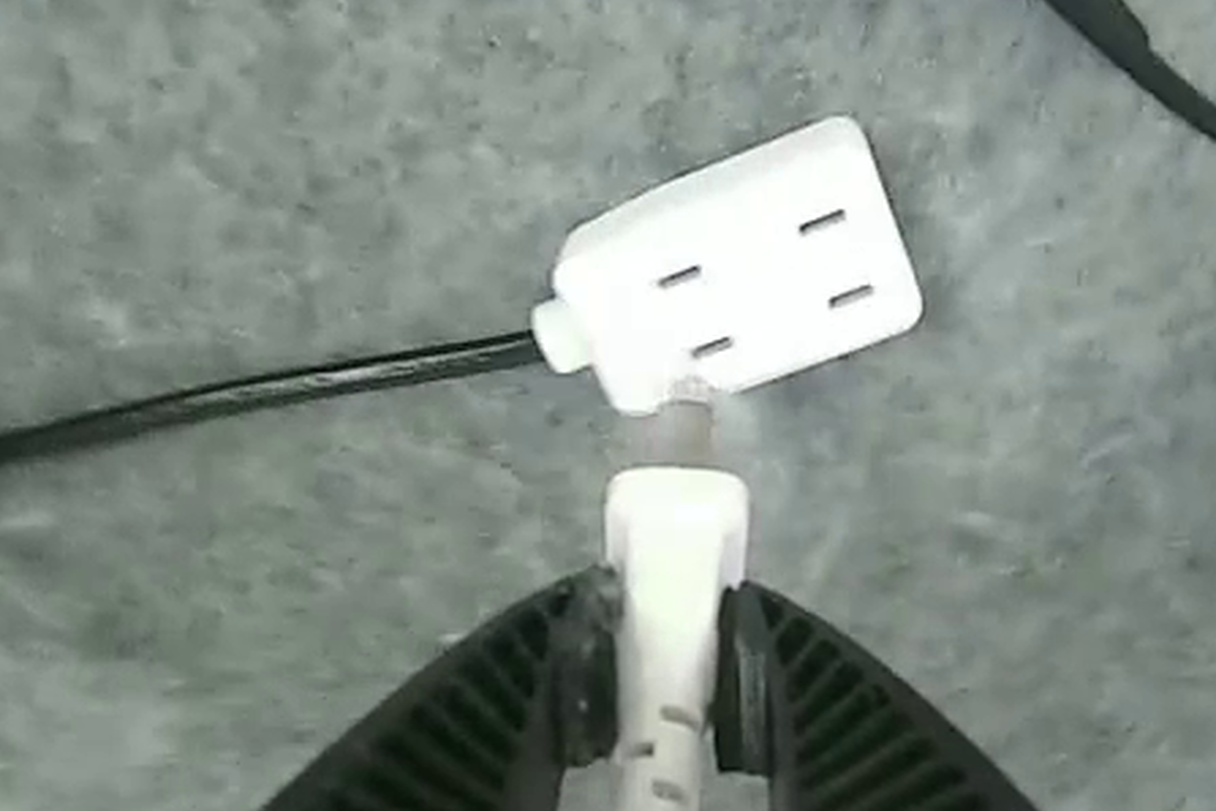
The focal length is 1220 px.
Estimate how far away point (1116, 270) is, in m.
0.205
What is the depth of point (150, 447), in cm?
20.1
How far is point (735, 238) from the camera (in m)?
0.175
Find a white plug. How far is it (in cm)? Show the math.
Pixel: (757, 268)
Edge pixels: (545, 353), (892, 214)
Size in the image = √((892 − 545)² + (353 − 214)²) = 374 px
Actual size ≈ 5.6 cm
Depth = focal length × actual size ÷ size in the image = 1220 × 5.6 ÷ 374 = 18.3 cm
